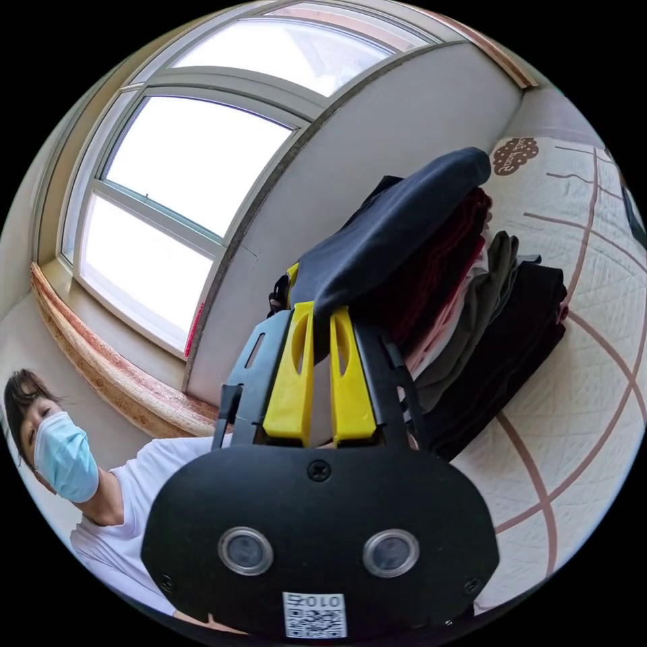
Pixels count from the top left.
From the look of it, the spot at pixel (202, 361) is 72 centimetres from the camera.
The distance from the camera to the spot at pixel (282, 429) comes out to 6 centimetres.
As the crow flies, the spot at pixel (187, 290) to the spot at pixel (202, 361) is 35 centimetres.
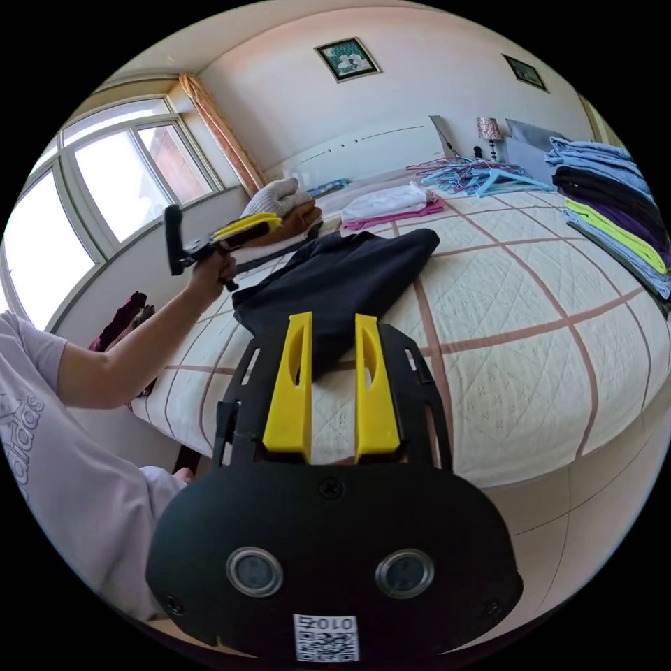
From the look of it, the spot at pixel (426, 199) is 38 centimetres from the camera.
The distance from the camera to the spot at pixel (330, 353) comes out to 22 centimetres.
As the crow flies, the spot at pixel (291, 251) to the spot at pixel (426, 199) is 42 centimetres.
